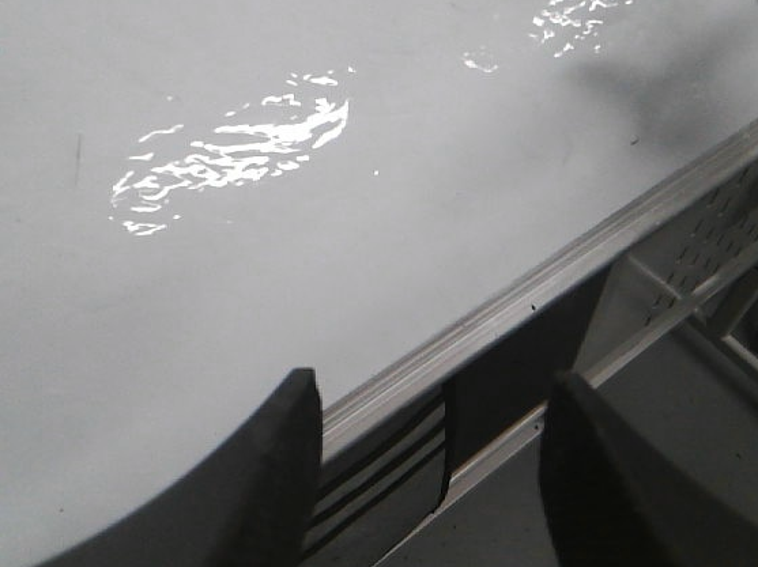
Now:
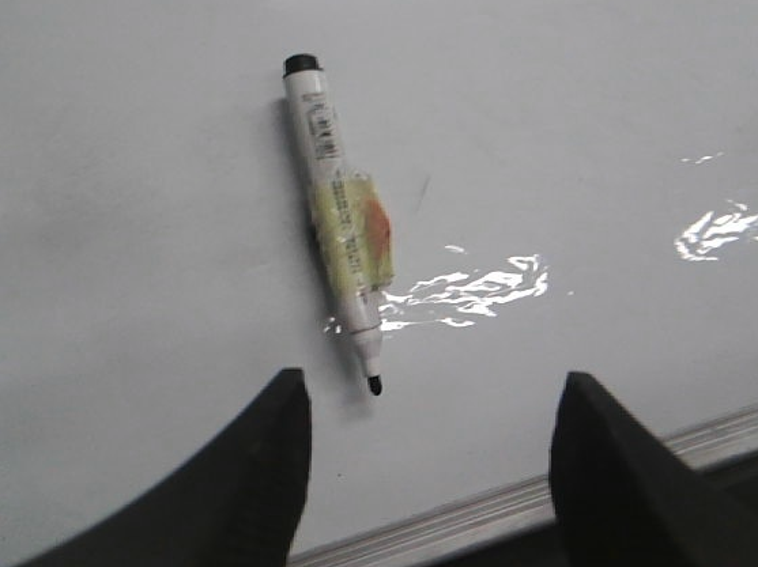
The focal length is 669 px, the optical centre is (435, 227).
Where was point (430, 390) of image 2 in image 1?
[146, 381]
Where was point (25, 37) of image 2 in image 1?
out of view
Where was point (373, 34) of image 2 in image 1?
out of view
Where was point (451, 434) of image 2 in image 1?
[183, 417]
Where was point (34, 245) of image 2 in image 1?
out of view
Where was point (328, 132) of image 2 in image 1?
out of view
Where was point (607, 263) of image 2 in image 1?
[330, 187]
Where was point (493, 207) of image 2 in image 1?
[174, 153]
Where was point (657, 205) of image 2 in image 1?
[376, 110]
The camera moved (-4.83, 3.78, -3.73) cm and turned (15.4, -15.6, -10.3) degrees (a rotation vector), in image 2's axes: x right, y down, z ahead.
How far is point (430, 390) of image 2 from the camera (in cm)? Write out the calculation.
Same point in image 1: (146, 381)
Lens distortion: small
Without the rotation = (146, 381) rotated by (-15.4, 15.6, 10.3) degrees = (289, 524)
Shift in x = 289 - 430 = -141 px
Pixels from centre = 289 - 435 = -146 px
Depth = (focal length * move right - pixels from centre * move ahead) / shift = (669 * (-4.83) - (-146) * (-3.73)) / (-141) = (-3231.27 - 544.58) / (-141) = -3775.85 / (-141) = 26.8 cm
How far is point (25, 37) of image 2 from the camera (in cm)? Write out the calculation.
Same point in image 1: out of view, so can't triangulate
Depth by eye ~ 24.6 cm
